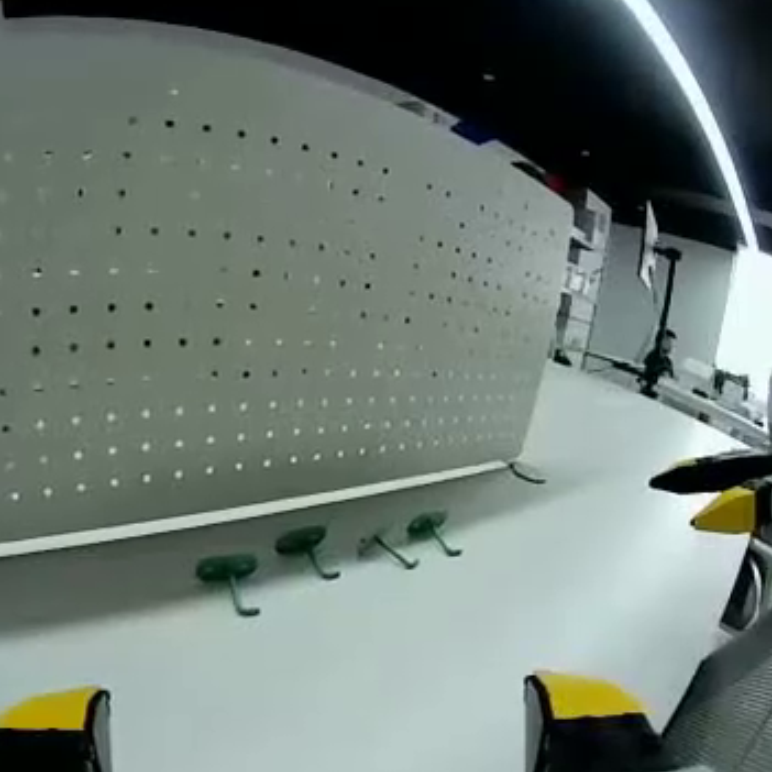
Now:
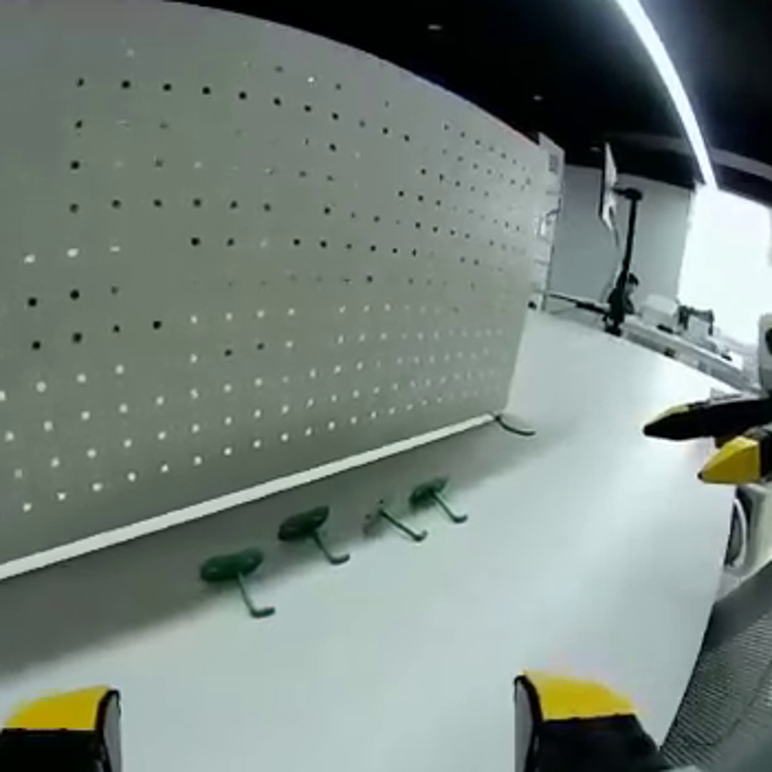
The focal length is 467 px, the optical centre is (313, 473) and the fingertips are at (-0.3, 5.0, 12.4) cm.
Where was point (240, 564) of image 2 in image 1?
[233, 567]
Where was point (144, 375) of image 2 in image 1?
[167, 386]
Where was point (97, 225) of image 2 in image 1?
[137, 248]
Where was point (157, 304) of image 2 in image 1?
[186, 323]
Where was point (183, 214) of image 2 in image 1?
[215, 245]
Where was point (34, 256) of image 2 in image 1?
[78, 269]
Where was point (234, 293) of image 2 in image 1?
[258, 321]
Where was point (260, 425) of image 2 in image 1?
[272, 445]
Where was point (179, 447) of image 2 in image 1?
[193, 456]
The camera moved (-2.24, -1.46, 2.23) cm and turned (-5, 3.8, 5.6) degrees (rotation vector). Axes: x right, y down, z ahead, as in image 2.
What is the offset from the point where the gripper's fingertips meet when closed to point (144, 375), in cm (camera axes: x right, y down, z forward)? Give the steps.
Same point in image 1: (167, 386)
Lens distortion: too large to triangulate
Depth by eye: about 28.2 cm
Right of the camera: about -10.9 cm
Down from the camera: about -6.4 cm
From the fingertips = (right, down, depth) - fingertips = (-10.9, -6.4, 28.2) - (-0.3, 5.0, 12.4) = (-10.6, -11.4, 15.8) cm
Between the fingers? no
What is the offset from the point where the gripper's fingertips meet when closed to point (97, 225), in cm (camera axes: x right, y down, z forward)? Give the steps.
Same point in image 1: (137, 248)
Lens distortion: too large to triangulate
Depth by eye: about 21.8 cm
Right of the camera: about -12.3 cm
Down from the camera: about -14.2 cm
From the fingertips = (right, down, depth) - fingertips = (-12.3, -14.2, 21.8) - (-0.3, 5.0, 12.4) = (-12.0, -19.2, 9.4) cm
Between the fingers? no
